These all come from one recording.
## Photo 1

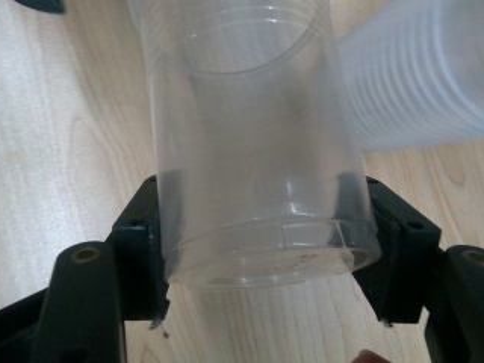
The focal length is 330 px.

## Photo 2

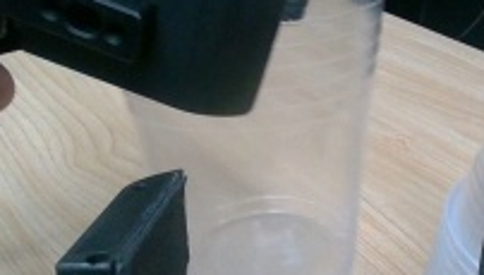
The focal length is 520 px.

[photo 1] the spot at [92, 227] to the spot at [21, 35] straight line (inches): 4.0
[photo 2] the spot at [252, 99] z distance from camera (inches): 3.0
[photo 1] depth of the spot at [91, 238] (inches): 6.6
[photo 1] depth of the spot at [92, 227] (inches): 6.6
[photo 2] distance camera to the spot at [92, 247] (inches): 3.4
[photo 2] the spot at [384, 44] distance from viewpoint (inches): 19.9
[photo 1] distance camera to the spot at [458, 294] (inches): 2.5
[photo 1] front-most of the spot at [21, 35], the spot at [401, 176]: spot at [21, 35]
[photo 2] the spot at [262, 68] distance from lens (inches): 2.9
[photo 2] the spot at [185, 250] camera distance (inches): 4.5
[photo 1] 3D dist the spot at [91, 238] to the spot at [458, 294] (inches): 6.2
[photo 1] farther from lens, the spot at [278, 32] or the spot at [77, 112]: spot at [77, 112]
